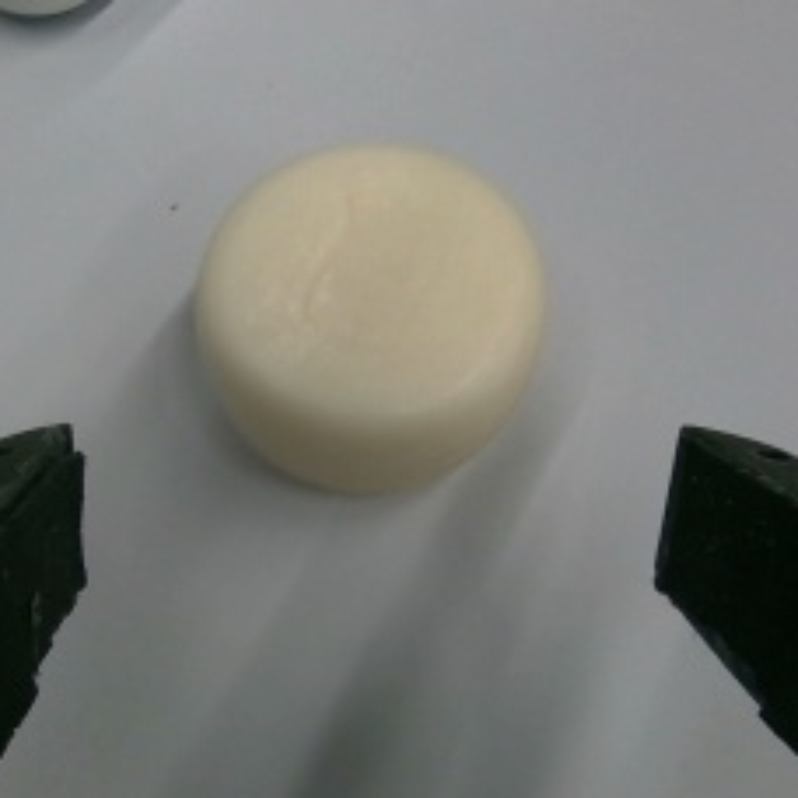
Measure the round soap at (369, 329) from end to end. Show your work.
Real size ≈ 6.6 cm
Endpoints: (369, 148), (369, 491)
Apparent size = 491 - 148 = 343 px
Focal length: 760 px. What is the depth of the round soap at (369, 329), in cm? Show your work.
Depth = focal length * real size / apparent size = 760 * 6.6 / 343 = 14.6 cm
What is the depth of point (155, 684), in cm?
14.8
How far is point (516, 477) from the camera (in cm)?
16.2
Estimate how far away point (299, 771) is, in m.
0.14
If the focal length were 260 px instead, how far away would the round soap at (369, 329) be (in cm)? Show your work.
Depth = focal length * real size / apparent size = 260 * 6.6 / 343 = 5.0 cm
